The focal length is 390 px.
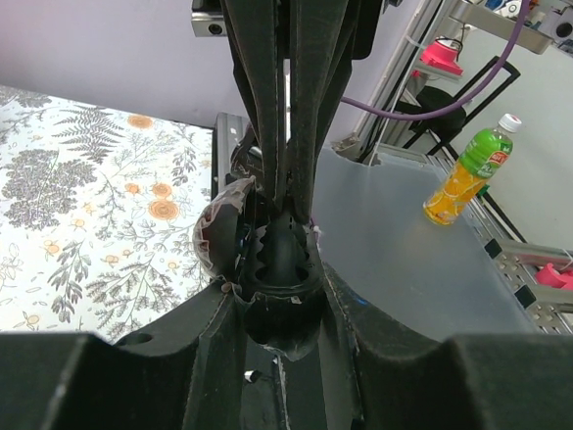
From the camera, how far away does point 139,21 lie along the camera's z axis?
2.002 ft

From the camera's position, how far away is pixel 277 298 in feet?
0.32

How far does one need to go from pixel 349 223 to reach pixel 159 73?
0.42m

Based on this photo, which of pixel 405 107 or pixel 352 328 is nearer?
pixel 352 328

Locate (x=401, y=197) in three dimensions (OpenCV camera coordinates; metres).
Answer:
(0.226, -0.034, 0.756)

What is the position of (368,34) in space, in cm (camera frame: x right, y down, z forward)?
(3.4, -7.5, 16.0)

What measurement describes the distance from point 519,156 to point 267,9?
2.63m

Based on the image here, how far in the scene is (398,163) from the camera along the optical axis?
85.8cm

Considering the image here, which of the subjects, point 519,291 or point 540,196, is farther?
point 540,196

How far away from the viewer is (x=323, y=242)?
58.3 cm

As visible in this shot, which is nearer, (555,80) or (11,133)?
(11,133)

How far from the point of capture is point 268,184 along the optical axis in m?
0.13

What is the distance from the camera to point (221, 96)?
2.357ft

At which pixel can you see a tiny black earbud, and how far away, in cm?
(282,249), 11.7 cm

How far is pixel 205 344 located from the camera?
6.9 cm

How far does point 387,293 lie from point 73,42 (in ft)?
2.06

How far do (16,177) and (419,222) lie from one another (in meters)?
0.63

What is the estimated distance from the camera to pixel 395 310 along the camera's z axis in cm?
52.8
